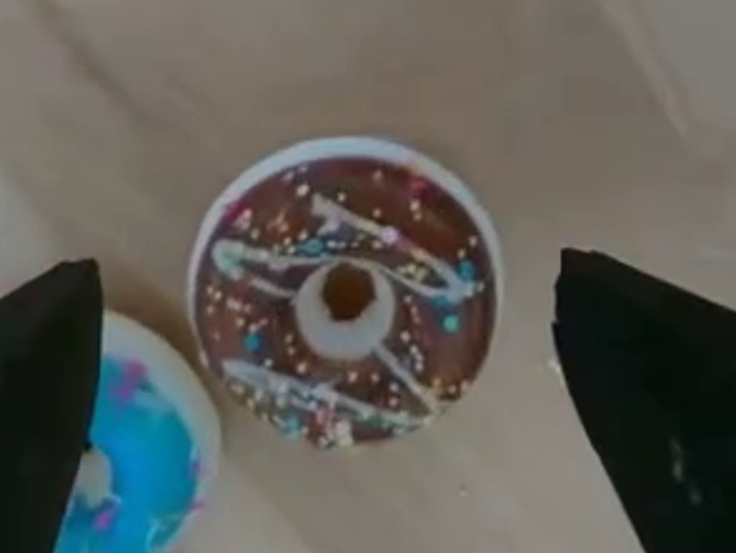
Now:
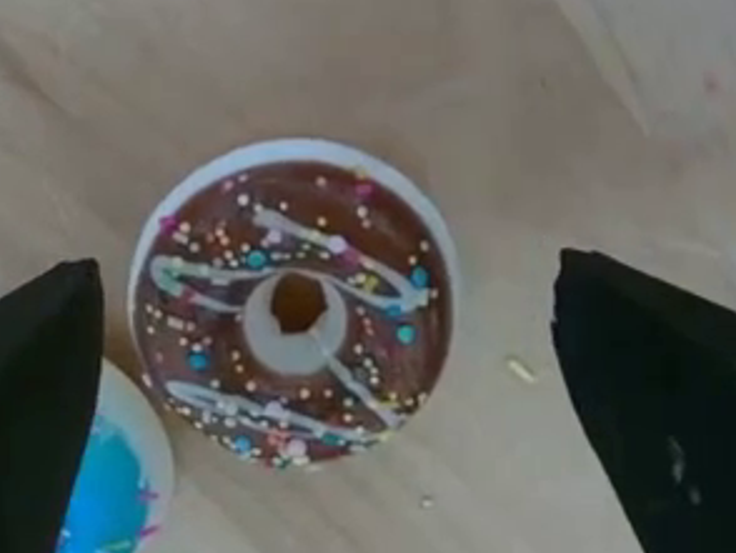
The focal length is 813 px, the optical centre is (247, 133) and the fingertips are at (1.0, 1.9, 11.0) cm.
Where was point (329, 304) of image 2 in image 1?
[377, 293]
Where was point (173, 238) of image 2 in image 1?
[235, 224]
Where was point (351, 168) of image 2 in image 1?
[405, 165]
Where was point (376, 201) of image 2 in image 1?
[428, 196]
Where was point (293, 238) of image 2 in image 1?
[349, 228]
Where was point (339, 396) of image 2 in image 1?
[385, 380]
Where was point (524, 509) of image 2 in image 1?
[557, 501]
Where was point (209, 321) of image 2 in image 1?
[265, 304]
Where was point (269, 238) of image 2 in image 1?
[326, 227]
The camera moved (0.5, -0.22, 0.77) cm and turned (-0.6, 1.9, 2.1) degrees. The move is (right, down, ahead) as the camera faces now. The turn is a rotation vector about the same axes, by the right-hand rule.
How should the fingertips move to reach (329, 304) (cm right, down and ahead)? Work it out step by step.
Same point in image 1: (377, 293)
Lens distortion: small
Corrected for the turn = (377, 293) rotated by (0.6, -1.9, -2.1) degrees = (355, 279)
Shift in x = 355 - 329 = 26 px
Pixels from centre = 355 - 247 = 108 px
Depth = (focal length × move right - pixels from centre × move ahead) / shift = (813 × 0.5 - 108 × 0.77) / 26 = (406.5 - 83.16) / 26 = 323.34 / 26 = 12.4 cm
Right of the camera = (x - centre x) × depth / focal length = (329 - 247) × 12.4 / 813 = 1.3 cm
Down from the camera = (y - centre y) × depth / focal length = (304 - 133) × 12.4 / 813 = 2.6 cm
From the fingertips = (right, down, depth) - fingertips = (1.3, 2.6, 12.4) - (1.0, 1.9, 11.0) = (0.3, 0.7, 1.4) cm
Would closing now pinch that exact spot? maybe
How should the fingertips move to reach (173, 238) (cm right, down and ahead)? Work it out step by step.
Same point in image 1: (235, 224)
Lens distortion: small
Corrected for the turn = (235, 224) rotated by (0.6, -1.9, -2.1) degrees = (211, 216)
Shift in x = 211 - 173 = 38 px
Pixels from centre = 211 - 247 = -36 px
Depth = (focal length × move right - pixels from centre × move ahead) / shift = (813 × 0.5 - (-36) × 0.77) / 38 = (406.5 - (-27.72)) / 38 = 434.22 / 38 = 11.4 cm
Right of the camera = (x - centre x) × depth / focal length = (173 - 247) × 11.4 / 813 = -1.0 cm
Down from the camera = (y - centre y) × depth / focal length = (238 - 133) × 11.4 / 813 = 1.5 cm
From the fingertips = (right, down, depth) - fingertips = (-1.0, 1.5, 11.4) - (1.0, 1.9, 11.0) = (-2.0, -0.4, 0.4) cm
Would closing now pinch that exact spot? maybe
